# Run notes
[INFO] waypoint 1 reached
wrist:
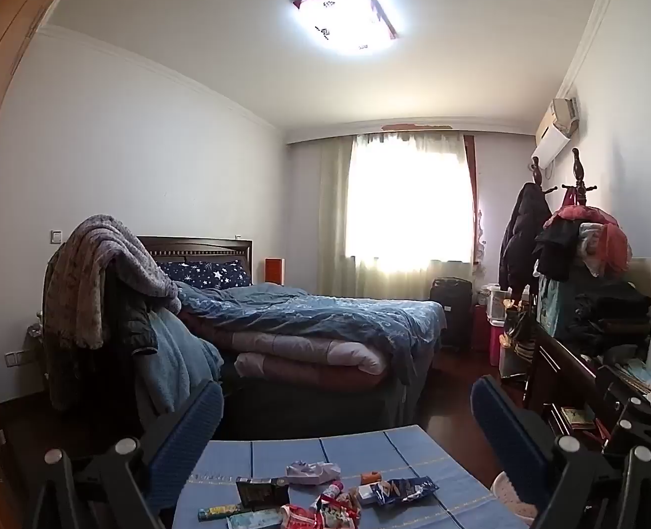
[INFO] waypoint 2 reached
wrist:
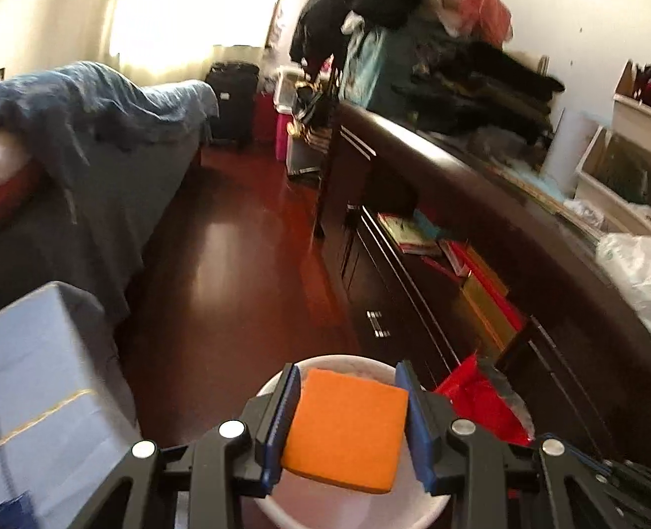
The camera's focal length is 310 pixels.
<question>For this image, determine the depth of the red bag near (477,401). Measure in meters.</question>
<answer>0.152 metres</answer>
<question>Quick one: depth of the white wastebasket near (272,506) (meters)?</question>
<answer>0.191 metres</answer>
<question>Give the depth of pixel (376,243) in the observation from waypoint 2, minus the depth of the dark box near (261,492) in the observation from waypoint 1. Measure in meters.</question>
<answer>0.362 metres</answer>
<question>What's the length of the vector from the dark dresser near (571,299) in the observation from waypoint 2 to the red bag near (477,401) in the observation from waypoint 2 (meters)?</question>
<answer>0.202 metres</answer>
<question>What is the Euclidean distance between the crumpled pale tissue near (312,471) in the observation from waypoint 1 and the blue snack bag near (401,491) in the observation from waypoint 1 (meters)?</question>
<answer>0.175 metres</answer>
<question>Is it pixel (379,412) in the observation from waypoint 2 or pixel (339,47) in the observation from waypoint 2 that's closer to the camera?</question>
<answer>Pixel (379,412) in the observation from waypoint 2</answer>
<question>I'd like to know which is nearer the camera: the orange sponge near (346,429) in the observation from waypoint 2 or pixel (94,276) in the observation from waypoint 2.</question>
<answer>The orange sponge near (346,429) in the observation from waypoint 2</answer>
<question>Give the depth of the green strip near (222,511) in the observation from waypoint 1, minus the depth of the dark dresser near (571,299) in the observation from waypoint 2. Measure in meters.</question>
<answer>0.122 metres</answer>
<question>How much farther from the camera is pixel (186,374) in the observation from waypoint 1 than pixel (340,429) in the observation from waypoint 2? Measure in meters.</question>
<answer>0.714 metres</answer>
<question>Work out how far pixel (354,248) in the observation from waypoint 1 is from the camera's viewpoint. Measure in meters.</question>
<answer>3.671 metres</answer>
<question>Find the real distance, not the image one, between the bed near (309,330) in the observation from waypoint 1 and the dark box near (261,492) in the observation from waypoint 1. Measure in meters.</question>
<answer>0.619 metres</answer>
